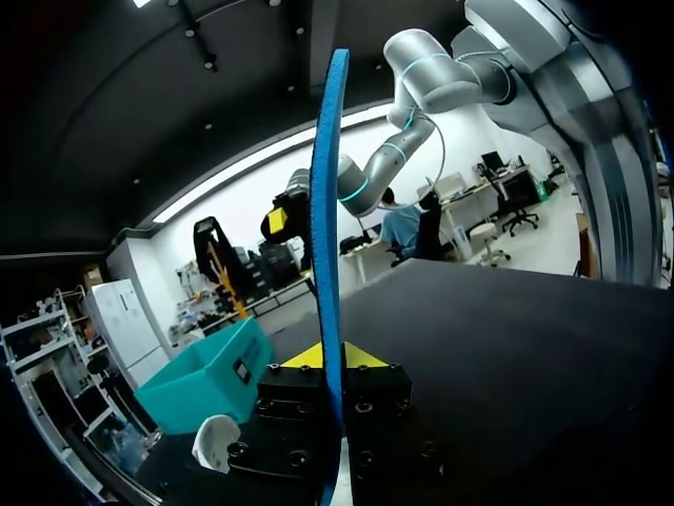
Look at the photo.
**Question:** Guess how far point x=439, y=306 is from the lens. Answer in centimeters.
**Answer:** 46.0

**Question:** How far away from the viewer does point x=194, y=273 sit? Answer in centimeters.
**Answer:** 299.5

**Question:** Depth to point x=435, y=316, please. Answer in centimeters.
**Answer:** 43.0

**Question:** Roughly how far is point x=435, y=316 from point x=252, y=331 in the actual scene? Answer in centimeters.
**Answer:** 50.3

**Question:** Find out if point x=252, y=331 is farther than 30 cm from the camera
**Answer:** yes

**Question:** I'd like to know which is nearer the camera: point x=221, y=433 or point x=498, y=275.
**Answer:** point x=221, y=433

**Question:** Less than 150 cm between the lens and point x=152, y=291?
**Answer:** no

